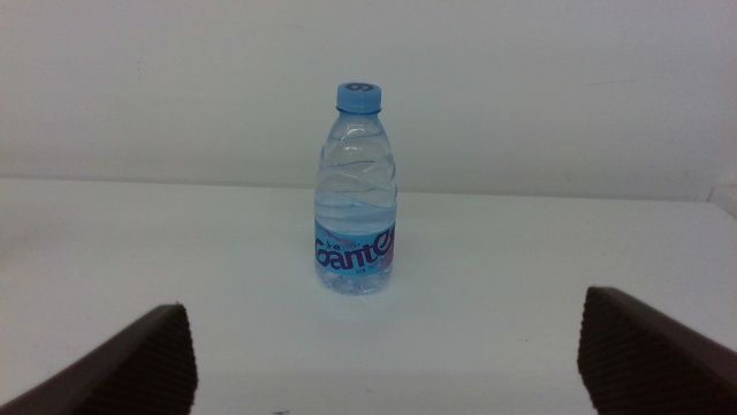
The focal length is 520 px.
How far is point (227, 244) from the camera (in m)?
0.496
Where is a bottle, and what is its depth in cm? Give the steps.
Pixel: (357, 188)
Opposite edges: (316, 189), (396, 189)
Span in pixels = 396 - 316 = 80 px
Physical span ~ 6.3 cm
Depth = focal length * physical span / span in pixels = 520 * 6.3 / 80 = 41.0 cm
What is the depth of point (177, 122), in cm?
62.8
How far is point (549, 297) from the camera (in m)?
0.457
